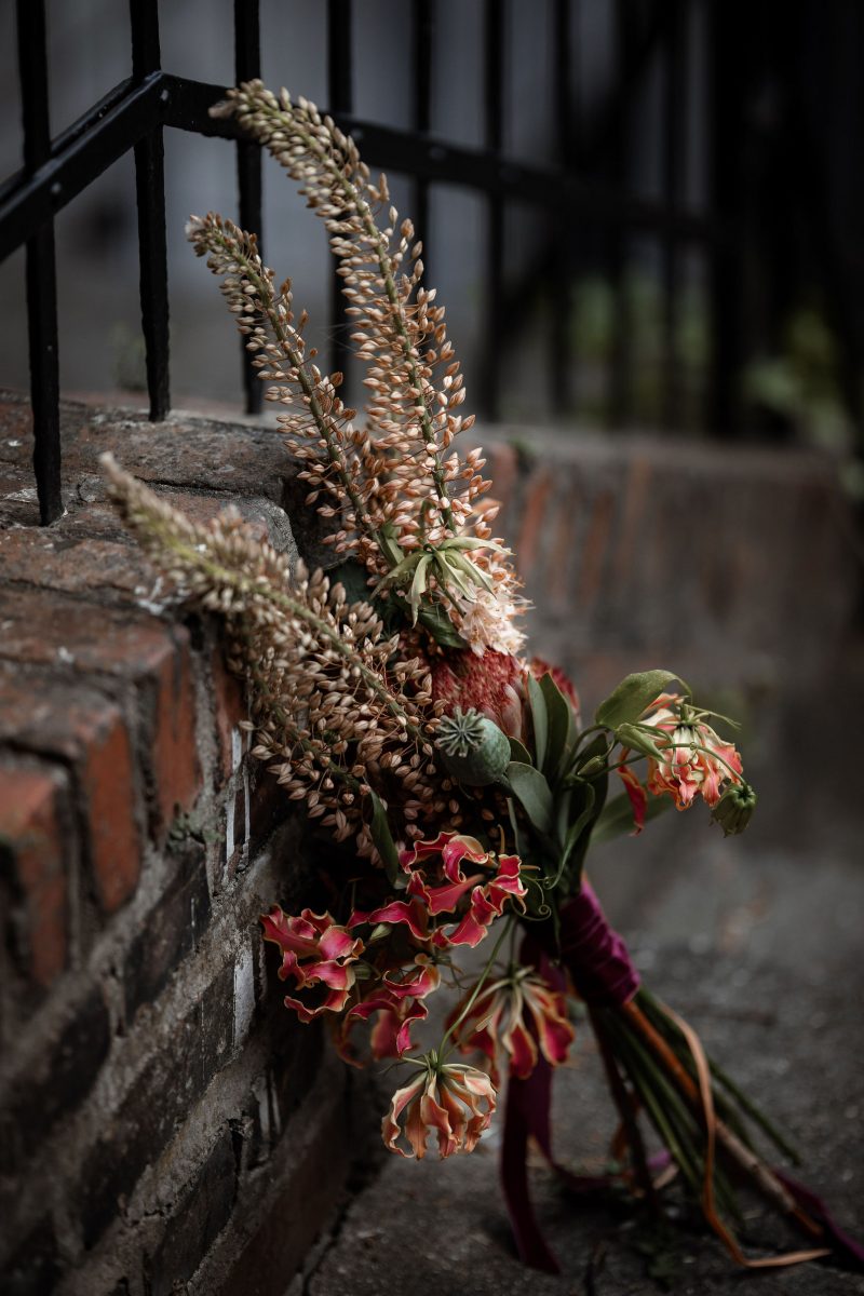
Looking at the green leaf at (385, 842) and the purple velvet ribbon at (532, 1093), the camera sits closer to the green leaf.
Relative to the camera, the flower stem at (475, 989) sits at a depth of 101.9 centimeters.
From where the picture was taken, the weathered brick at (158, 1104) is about 94.1 centimeters away.
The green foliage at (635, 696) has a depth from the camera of 100.4 centimeters.
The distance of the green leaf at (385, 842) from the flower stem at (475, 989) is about 11.3 centimeters.
